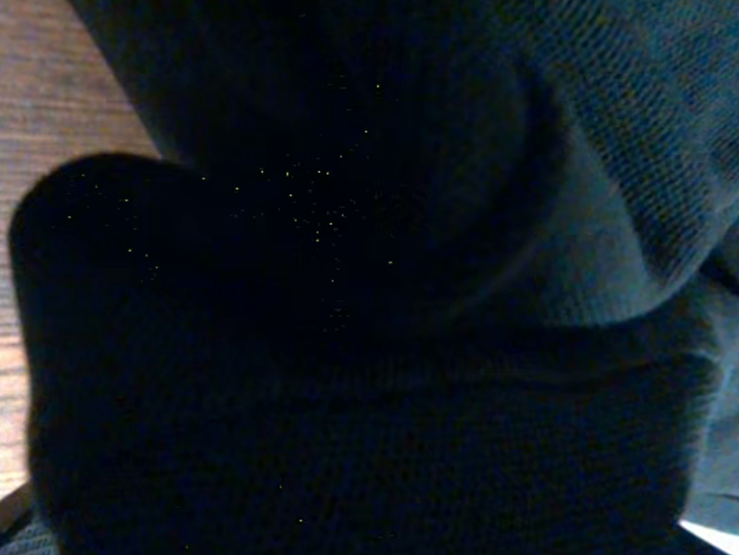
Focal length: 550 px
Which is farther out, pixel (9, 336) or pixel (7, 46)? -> Pixel (9, 336), by depth.
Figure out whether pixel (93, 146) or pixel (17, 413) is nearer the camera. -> Pixel (93, 146), it seems.
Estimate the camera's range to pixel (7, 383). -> The depth is 10.3 centimeters.
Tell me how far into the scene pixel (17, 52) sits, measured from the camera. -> 7.4 centimeters from the camera.
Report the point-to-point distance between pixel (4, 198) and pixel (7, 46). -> Close to 2.5 centimeters.
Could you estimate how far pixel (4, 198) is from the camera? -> Close to 8.5 centimeters.
